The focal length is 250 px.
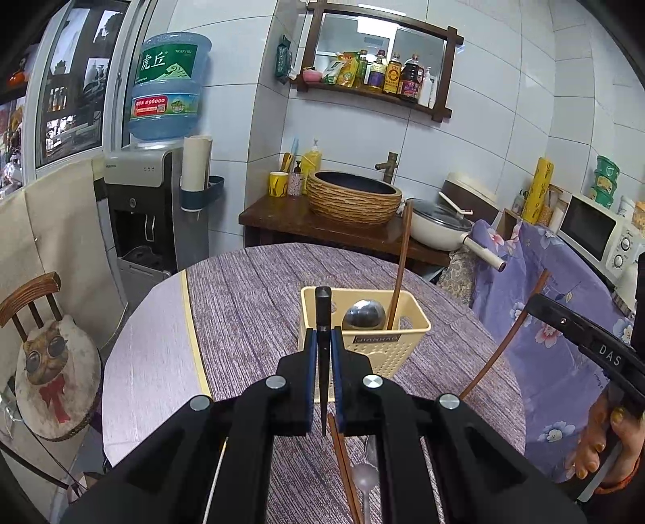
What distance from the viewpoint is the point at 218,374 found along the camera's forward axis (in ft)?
1.037

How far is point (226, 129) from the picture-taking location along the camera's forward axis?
0.736m

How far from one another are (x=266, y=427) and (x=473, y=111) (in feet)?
4.649

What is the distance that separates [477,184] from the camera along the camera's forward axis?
91.5 cm

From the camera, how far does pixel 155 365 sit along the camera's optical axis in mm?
292

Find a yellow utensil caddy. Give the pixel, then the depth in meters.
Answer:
[386,355], 0.267 meters

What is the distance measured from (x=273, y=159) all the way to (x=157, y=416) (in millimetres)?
1103

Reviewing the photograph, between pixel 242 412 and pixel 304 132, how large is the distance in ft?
4.073

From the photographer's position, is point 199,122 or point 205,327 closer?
point 205,327

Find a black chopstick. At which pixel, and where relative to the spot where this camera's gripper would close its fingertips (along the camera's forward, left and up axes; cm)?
(323, 306), offset (-0.7, 0.0, 1.7)

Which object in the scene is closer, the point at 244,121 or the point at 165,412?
the point at 165,412

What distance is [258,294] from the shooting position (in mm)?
483

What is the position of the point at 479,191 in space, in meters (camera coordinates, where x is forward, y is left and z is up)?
(0.907, -0.699, 0.358)

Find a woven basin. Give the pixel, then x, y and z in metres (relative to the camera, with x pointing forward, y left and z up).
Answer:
(355, 198), at (0.797, -0.107, 0.243)

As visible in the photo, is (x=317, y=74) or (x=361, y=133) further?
(x=361, y=133)

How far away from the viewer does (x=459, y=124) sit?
939mm

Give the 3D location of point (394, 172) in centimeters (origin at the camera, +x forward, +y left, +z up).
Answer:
(112.9, -35.5, 49.0)

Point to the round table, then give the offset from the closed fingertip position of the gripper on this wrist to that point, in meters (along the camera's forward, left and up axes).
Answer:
[250, 306], offset (0.323, 0.138, -0.032)

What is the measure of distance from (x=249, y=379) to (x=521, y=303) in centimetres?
113.9

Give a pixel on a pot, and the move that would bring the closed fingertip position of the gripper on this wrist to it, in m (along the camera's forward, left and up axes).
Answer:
[439, 229], offset (0.646, -0.398, 0.176)

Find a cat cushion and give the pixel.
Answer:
[53,370]

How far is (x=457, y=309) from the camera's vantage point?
22.01 inches

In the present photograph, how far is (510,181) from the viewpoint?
1.029 m
